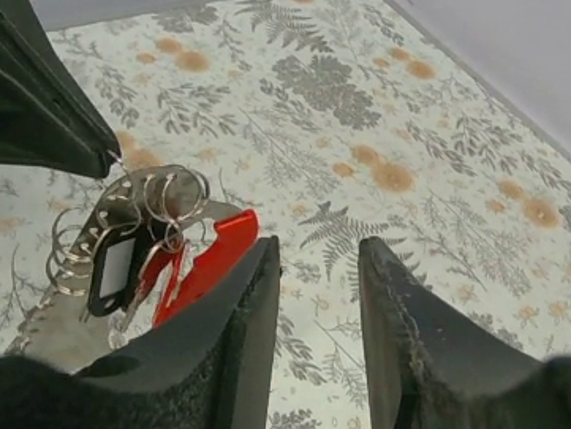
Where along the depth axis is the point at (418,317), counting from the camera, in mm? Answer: The point at (418,317) sits about 94 mm away.
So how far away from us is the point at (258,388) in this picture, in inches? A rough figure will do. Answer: I'd say 4 in.
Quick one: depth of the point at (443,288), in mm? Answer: Around 585 mm.
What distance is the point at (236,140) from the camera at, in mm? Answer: 670 mm, roughly.
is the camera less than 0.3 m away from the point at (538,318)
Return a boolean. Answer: false
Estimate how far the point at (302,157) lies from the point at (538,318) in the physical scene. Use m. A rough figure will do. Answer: My estimate is 0.29 m.
